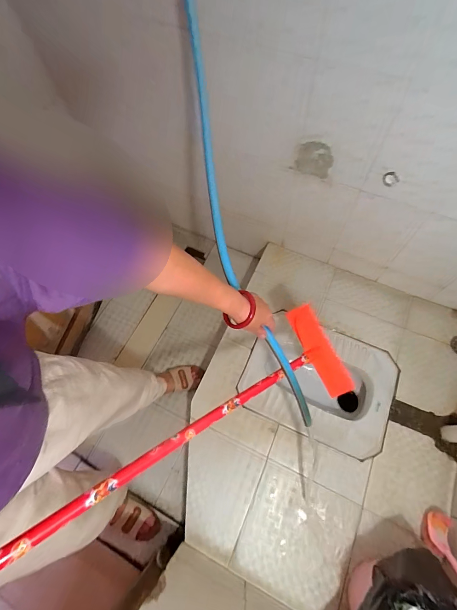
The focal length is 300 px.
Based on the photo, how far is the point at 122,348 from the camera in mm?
1323

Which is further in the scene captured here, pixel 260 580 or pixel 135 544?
pixel 135 544

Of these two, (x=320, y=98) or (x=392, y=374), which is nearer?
(x=320, y=98)

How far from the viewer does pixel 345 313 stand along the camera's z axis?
112.0 cm

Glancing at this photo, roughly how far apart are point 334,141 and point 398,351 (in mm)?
733

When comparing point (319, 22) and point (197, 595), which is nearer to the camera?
point (319, 22)

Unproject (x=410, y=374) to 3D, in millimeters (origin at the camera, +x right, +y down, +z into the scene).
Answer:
(625, 234, 1028)

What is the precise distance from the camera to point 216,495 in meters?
0.933

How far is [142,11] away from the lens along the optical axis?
714 millimetres

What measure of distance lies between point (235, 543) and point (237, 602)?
0.171 meters

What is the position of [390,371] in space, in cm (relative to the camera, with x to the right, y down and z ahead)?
(55.9, 22.5, 103.7)

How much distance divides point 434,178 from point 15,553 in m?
1.020

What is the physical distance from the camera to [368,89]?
62.8cm

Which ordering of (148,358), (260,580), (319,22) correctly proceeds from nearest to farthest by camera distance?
(319,22), (260,580), (148,358)

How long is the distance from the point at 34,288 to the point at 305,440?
0.951 metres

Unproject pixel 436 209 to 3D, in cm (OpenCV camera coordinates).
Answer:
(55.9, -25.8, 78.6)

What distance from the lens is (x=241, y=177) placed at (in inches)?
40.57

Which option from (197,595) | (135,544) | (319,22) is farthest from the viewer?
(135,544)

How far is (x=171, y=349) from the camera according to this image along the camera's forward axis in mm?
1274

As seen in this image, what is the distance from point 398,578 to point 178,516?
0.646m

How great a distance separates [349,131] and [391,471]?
3.225 ft

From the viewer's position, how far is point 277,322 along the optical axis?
111.1 cm

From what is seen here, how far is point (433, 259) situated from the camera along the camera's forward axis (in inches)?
36.98
